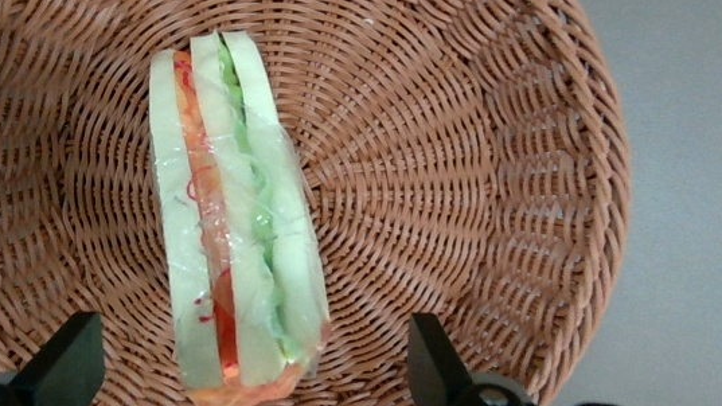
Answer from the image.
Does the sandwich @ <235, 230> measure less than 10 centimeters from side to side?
Yes.

